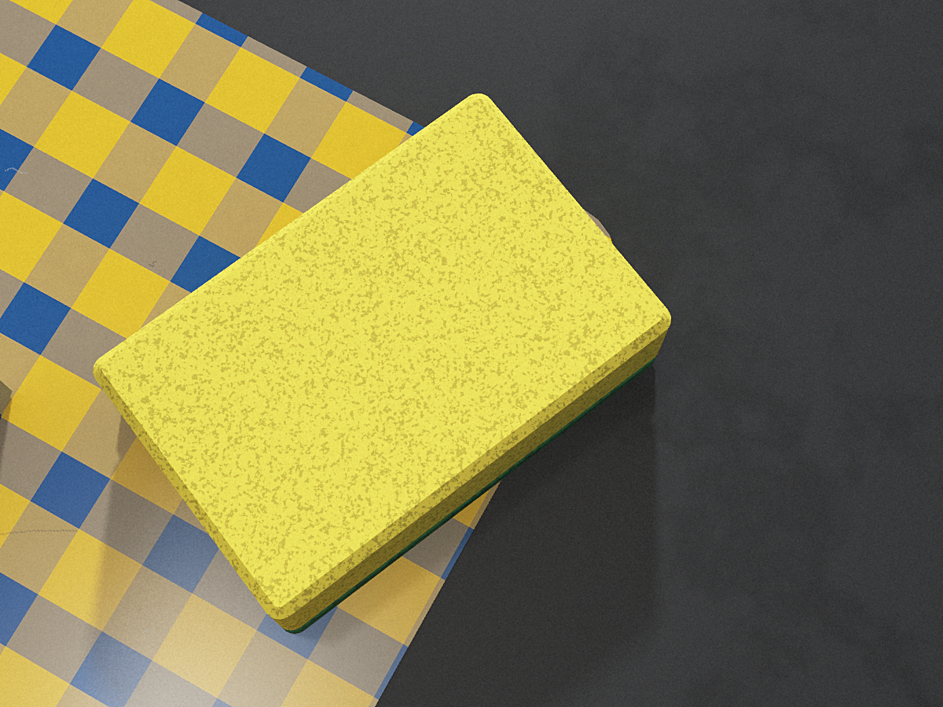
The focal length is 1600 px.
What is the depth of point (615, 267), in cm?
31.5
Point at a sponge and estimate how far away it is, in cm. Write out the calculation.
Location: (384, 360)
Edges: (187, 504), (586, 212)
Apparent size = √((586 − 187)² + (504 − 212)²) = 494 px
Actual size ≈ 9.7 cm
Distance = focal length × actual size ÷ apparent size = 1600 × 9.7 ÷ 494 = 31.4 cm
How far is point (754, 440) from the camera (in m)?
0.337
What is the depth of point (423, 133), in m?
0.324
